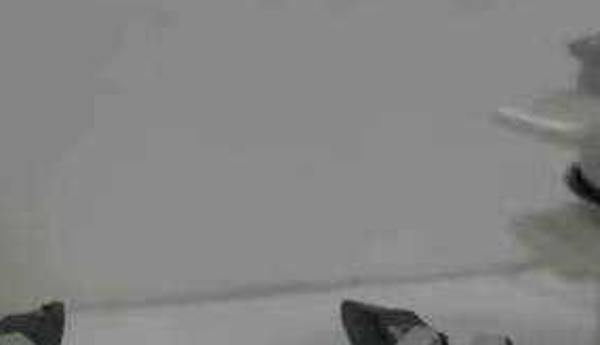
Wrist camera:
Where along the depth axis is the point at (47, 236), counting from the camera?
around 65.7 centimeters
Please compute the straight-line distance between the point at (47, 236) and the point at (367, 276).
around 31.5 centimeters
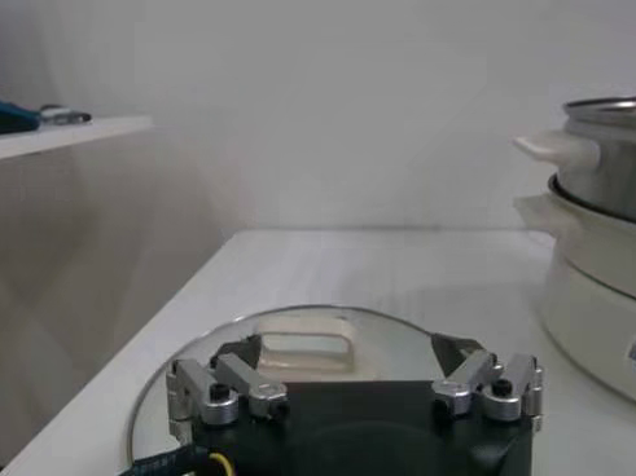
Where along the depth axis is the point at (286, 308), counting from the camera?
around 49.4 centimeters
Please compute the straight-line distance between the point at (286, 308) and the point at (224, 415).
around 34.6 centimeters
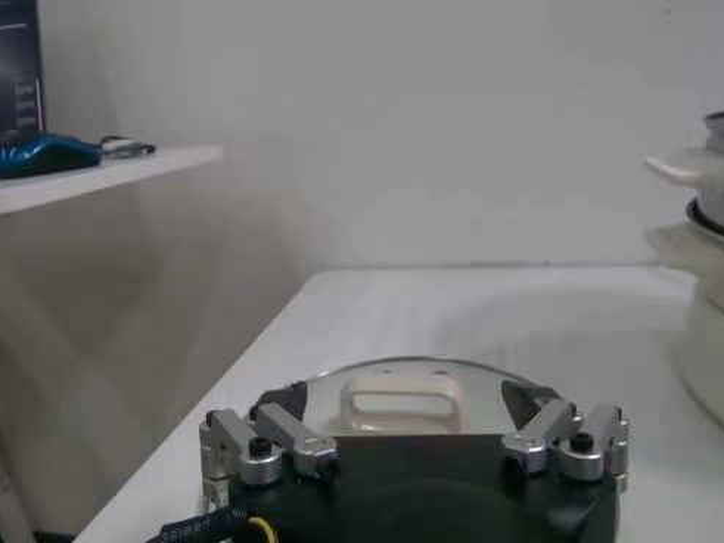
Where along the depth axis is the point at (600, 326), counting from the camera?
around 51.9 centimeters
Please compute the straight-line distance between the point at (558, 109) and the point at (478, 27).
around 15.0 centimeters
